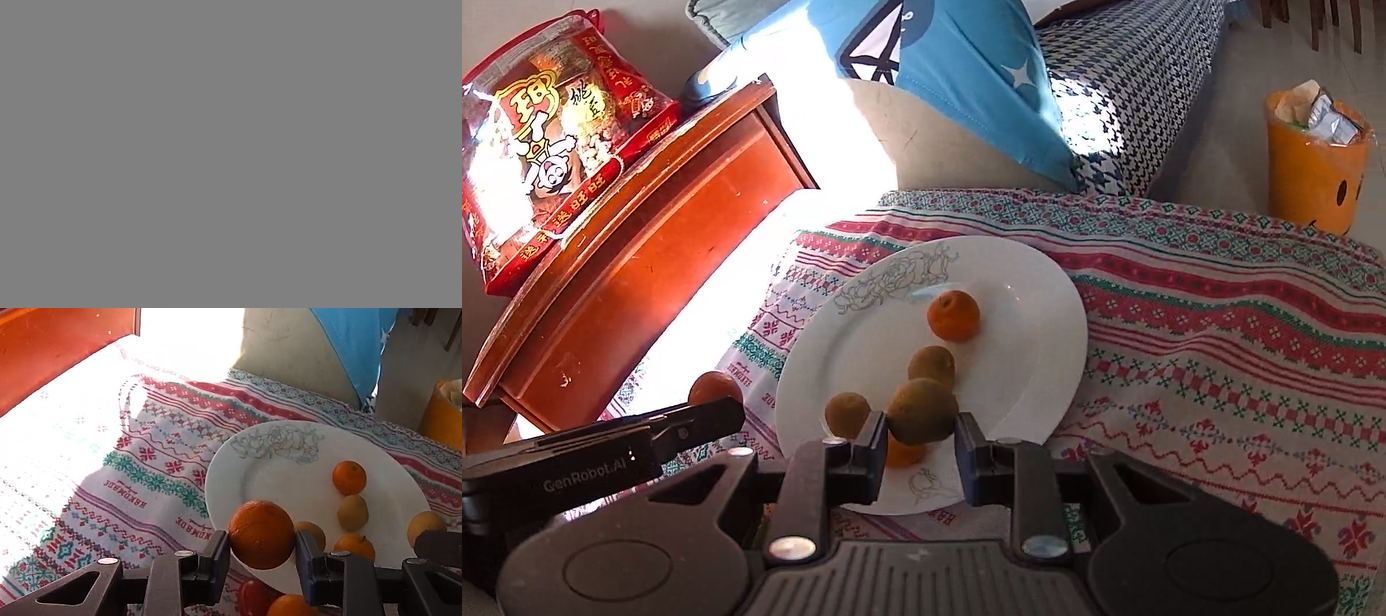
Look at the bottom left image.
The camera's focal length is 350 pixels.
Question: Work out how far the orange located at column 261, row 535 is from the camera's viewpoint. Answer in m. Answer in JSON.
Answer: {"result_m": 0.130}

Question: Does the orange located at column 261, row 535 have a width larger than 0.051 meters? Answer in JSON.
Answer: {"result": false}

